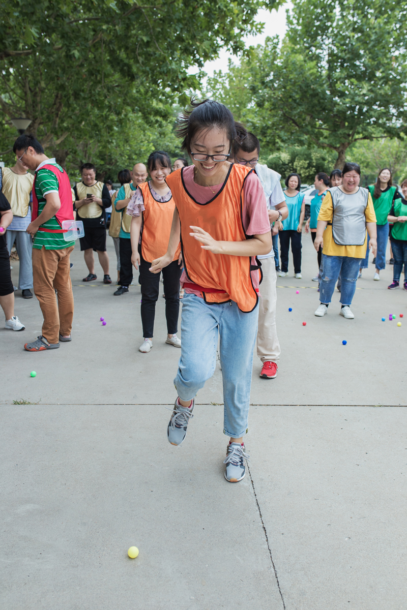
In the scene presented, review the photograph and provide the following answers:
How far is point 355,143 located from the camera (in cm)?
3650

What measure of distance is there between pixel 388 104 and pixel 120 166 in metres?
25.2

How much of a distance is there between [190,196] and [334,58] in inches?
797

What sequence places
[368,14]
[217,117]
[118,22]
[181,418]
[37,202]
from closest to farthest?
[217,117], [181,418], [37,202], [118,22], [368,14]

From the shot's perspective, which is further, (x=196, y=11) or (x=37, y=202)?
(x=196, y=11)

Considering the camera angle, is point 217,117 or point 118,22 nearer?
point 217,117

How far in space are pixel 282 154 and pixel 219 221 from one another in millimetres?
32954

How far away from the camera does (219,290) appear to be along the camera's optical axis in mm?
2568

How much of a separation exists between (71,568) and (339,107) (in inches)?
775

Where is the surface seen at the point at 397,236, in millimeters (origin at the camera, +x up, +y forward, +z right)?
(1205, 8539, 3410)

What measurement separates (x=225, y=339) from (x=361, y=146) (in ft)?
134

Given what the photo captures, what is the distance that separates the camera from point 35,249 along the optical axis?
4.79 m

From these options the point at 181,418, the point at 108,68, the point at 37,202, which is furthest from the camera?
the point at 108,68

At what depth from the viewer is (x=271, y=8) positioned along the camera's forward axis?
8914 millimetres

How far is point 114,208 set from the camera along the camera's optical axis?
8.16 m

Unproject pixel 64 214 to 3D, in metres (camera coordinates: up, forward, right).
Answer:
(0.91, 4.88, -1.40)

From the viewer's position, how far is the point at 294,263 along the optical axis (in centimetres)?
981

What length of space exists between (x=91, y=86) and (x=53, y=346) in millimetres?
7549

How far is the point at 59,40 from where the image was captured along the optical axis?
9.97 meters

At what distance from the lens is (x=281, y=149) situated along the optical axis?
24.0 meters

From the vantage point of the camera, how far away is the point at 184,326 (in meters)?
2.63

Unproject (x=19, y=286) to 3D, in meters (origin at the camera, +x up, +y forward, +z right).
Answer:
(0.27, 7.27, -2.76)

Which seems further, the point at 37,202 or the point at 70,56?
the point at 70,56
